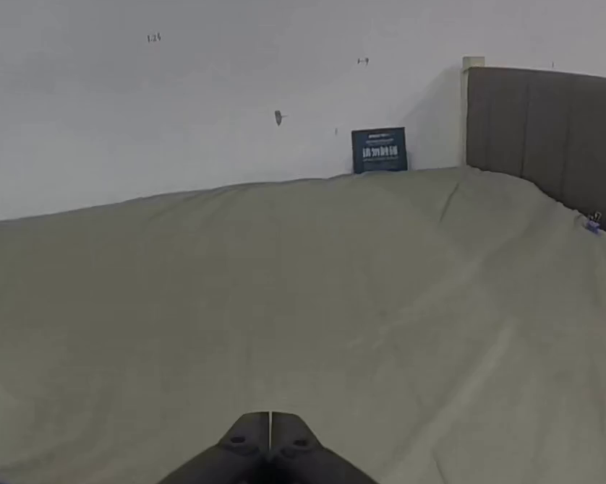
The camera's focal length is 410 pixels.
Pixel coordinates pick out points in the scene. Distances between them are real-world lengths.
* **the spot at pixel [144, 272] / the spot at pixel [37, 144] distance:** 773 millimetres
* **the spot at pixel [357, 119] depth (from camera):** 1214 millimetres
* **the spot at pixel [144, 272] farther than the spot at pixel [277, 382] by:** 249 millimetres
* **the spot at pixel [345, 63] distance to camera:** 1142 millimetres
* **the spot at pixel [231, 318] vs the spot at pixel [181, 63] closest:** the spot at pixel [231, 318]
* **measured distance the spot at pixel [277, 382] to the spot at pixel [231, 318]:** 141 millimetres
* **camera range to the spot at pixel [37, 144]:** 1082 millimetres
